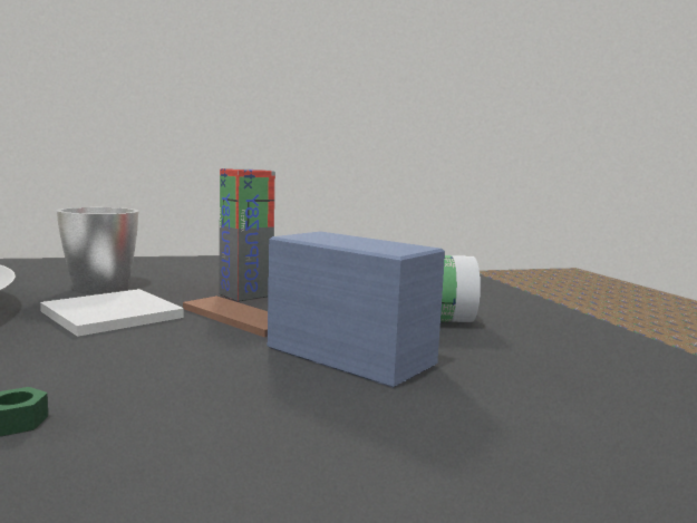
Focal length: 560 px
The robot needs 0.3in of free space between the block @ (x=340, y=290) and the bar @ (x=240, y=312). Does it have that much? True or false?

True.

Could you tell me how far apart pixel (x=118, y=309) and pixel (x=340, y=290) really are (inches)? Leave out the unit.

6.4

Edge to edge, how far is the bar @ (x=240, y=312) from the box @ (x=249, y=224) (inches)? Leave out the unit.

0.5

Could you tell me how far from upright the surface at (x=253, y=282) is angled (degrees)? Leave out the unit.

0

